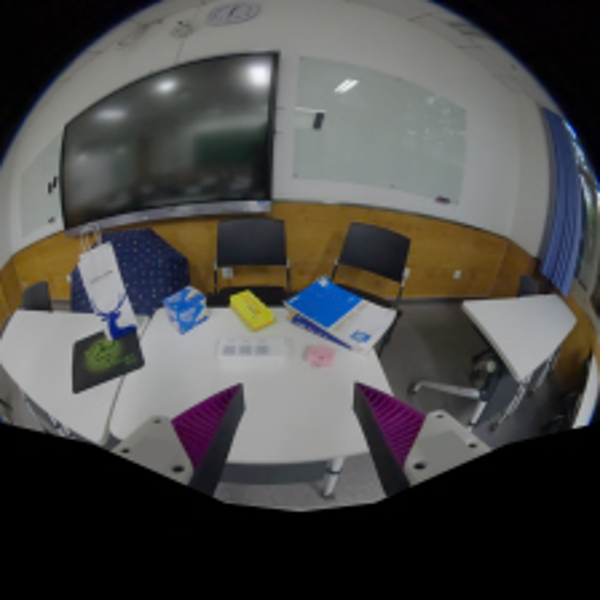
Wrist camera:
**Question:** What is the depth value of the surface at (x=207, y=215) (meters)?
**Answer:** The camera is 1.492 m from the surface at (x=207, y=215).

**Question:** How far is the surface at (x=212, y=322) from me, looking through this camera (meters)?
**Answer:** Estimated at 0.702 m.

**Question:** Order the surface at (x=325, y=413) and the surface at (x=360, y=234) by distance to the camera: which is closest?
**Answer:** That's the surface at (x=325, y=413).

**Question:** Give me the range from the camera to the surface at (x=480, y=245). Use meters.
**Answer:** Around 1.928 m.

